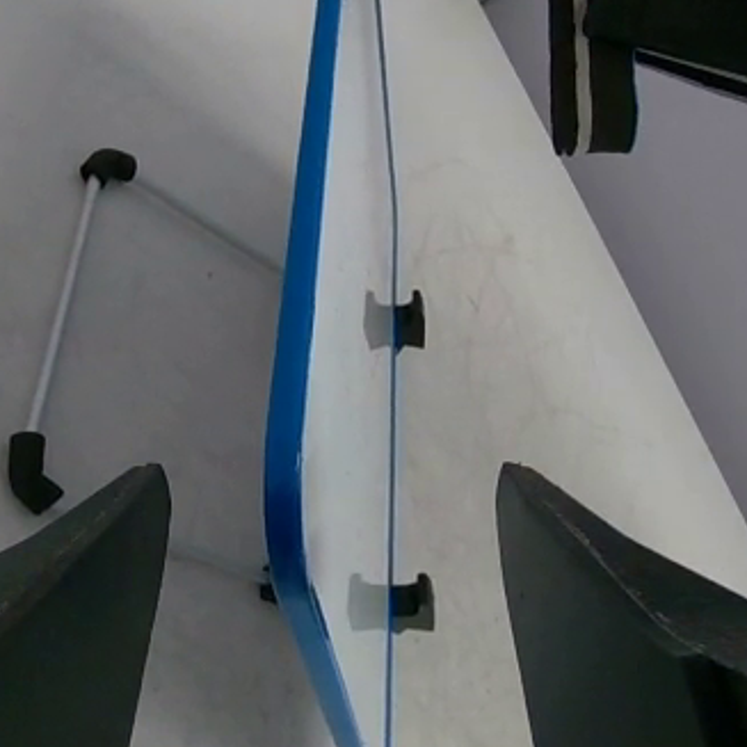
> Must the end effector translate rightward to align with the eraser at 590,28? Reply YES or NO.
YES.
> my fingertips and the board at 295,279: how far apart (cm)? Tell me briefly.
It measures 3.6 cm.
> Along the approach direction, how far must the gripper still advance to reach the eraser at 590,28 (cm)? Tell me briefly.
About 16.5 cm, forward only.
